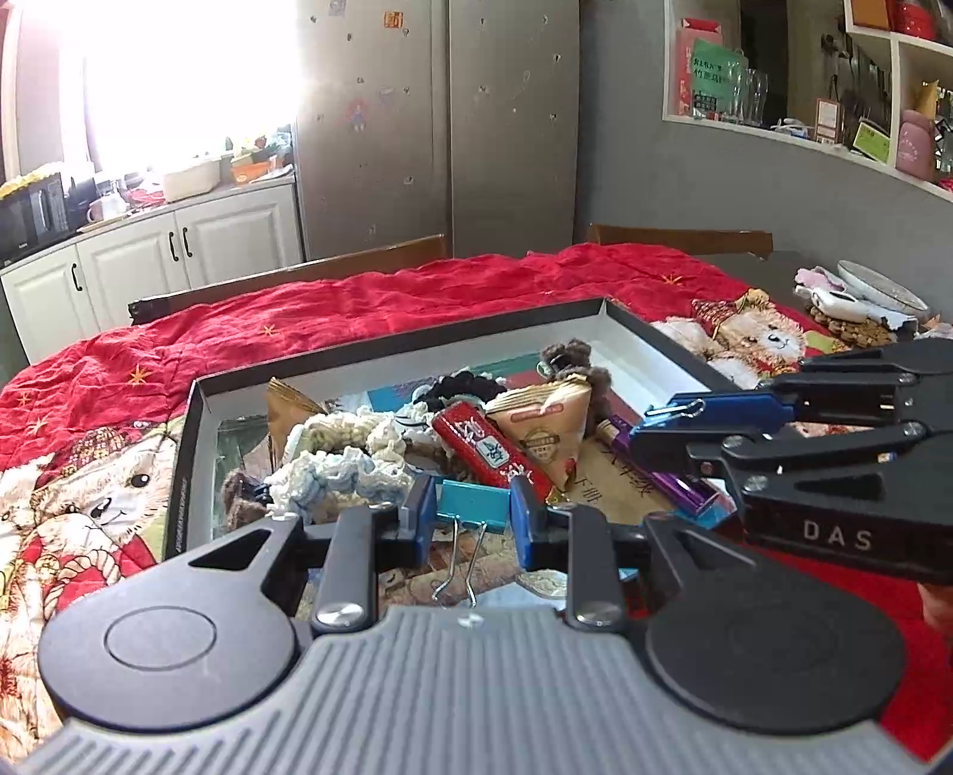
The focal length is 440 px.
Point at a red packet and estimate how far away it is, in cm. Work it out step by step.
Position in the image: (491, 456)
Opposite edges: (475, 475), (507, 439)
Size in the image = sqrt((507 - 475)^2 + (475 - 439)^2) = 48 px
Physical size: about 2.4 cm
Distance from the camera = focal length * physical size / size in the image = 440 * 2.4 / 48 = 22.0 cm
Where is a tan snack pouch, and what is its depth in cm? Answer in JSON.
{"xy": [544, 418], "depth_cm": 22.2}
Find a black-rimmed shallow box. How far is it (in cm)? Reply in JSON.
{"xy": [650, 367], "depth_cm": 31.4}
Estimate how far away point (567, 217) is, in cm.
145.8
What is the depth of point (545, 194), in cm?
138.2
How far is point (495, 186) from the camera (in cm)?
130.8
